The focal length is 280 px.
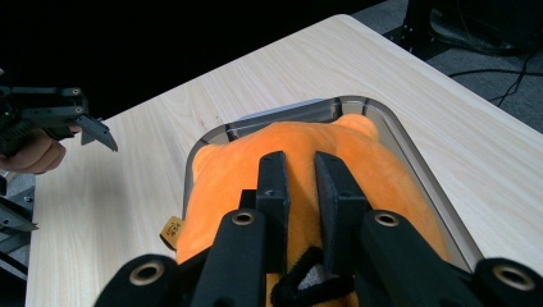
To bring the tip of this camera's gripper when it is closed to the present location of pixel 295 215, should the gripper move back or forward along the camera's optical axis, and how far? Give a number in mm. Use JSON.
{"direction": "back", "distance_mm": 26}

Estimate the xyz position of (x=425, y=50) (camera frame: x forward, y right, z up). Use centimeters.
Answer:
(145.7, 81.8, 55.0)

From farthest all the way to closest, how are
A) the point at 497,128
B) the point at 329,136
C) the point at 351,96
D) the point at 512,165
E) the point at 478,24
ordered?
the point at 478,24, the point at 497,128, the point at 512,165, the point at 351,96, the point at 329,136

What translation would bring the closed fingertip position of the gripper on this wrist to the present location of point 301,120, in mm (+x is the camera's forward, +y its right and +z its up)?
(123, 17, 37)

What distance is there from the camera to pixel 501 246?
0.259 metres

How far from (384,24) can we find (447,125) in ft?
4.839

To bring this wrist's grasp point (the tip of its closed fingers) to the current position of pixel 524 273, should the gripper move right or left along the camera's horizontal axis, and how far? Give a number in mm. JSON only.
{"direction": "right", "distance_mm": 40}

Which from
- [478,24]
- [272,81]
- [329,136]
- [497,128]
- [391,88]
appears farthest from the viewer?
[478,24]

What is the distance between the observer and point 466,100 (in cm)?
36.5

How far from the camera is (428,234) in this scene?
3.53 inches

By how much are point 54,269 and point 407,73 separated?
536mm

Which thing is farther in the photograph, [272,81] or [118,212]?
[272,81]

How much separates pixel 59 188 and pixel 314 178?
1.467 ft

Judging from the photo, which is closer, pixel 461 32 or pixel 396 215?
pixel 396 215

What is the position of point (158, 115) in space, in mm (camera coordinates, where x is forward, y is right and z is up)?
(457, -186, 64)

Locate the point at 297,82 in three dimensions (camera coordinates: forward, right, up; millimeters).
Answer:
(445, 43, 115)

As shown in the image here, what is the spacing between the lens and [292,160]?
0.317 ft

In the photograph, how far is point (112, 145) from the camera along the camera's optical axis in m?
0.269

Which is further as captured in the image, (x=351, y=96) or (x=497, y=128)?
(x=497, y=128)

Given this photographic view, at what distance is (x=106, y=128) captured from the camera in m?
0.270

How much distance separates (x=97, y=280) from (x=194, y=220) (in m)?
0.291

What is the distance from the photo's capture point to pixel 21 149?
0.272 metres

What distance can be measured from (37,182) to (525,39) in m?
1.823

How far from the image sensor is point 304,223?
0.086m

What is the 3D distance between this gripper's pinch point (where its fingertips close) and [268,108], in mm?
320

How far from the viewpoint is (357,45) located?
1.557ft

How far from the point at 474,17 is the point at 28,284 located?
71.38 inches
